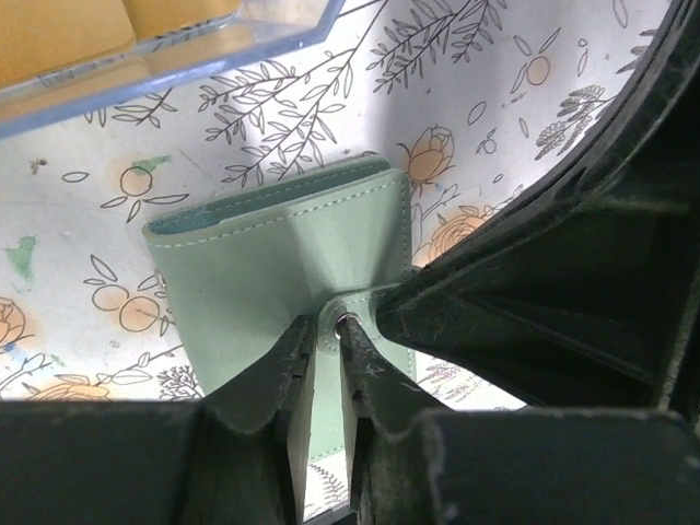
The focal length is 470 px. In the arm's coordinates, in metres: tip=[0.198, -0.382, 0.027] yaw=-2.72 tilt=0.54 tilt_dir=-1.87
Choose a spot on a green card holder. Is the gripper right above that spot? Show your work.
Green card holder: pixel (292, 245)
Spot straight below the gripper: (322, 324)
Offset right in the image ≈ -0.009 m
Offset up in the image ≈ 0.028 m
Image right, in the arm's axes = (cos(yaw), sin(yaw)) = (cos(-2.72), sin(-2.72)) = (-0.912, -0.409)
Image up, in the arm's axes = (-sin(yaw), cos(yaw)) = (0.409, -0.912)
Move = offset right * image right + offset up * image up = -0.009 * (-0.912, -0.409) + 0.028 * (0.409, -0.912) = (0.020, -0.022) m
Target = tip + move = (0.198, -0.382) + (0.020, -0.022) = (0.218, -0.404) m
Distance to move = sqrt(0.020^2 + (-0.022)^2) = 0.030 m
Lined up (within 0.02 m)? 0.030 >= 0.02, so no
